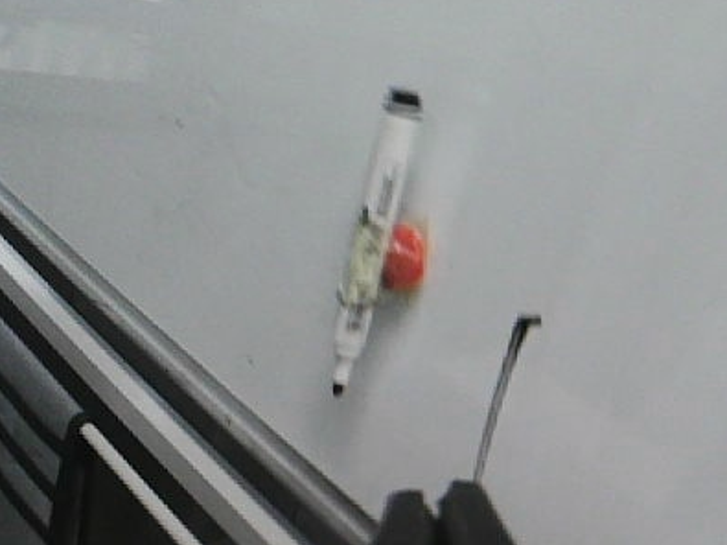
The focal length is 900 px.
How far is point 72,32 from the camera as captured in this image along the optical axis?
594 mm

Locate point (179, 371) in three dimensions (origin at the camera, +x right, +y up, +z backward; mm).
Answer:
(-102, -55, -512)

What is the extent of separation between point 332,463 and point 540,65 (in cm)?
21.0

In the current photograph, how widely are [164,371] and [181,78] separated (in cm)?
16.3

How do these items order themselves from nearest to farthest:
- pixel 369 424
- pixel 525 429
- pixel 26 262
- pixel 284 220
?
pixel 525 429 < pixel 369 424 < pixel 284 220 < pixel 26 262

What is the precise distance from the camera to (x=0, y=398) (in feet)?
2.31

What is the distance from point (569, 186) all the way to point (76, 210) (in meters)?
0.38

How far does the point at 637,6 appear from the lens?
0.30m

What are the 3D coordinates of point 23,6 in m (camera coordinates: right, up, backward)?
(-0.228, 0.179, -0.646)

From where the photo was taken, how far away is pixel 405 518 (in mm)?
99

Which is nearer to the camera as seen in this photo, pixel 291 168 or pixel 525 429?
pixel 525 429

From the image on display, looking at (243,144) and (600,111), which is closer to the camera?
(600,111)

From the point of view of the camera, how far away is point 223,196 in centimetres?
47.8

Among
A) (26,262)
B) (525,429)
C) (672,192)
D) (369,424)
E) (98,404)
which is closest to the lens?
(672,192)

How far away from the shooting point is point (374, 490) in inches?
16.01

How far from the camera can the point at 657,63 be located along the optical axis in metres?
0.29

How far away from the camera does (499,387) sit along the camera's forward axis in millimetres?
349

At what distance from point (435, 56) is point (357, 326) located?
0.385 feet

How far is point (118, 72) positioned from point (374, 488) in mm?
298

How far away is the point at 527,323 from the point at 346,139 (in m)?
0.12

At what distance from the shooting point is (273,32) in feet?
1.45

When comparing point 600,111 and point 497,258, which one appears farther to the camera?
point 497,258

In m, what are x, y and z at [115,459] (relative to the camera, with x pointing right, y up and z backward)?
(-0.158, -0.120, -0.590)
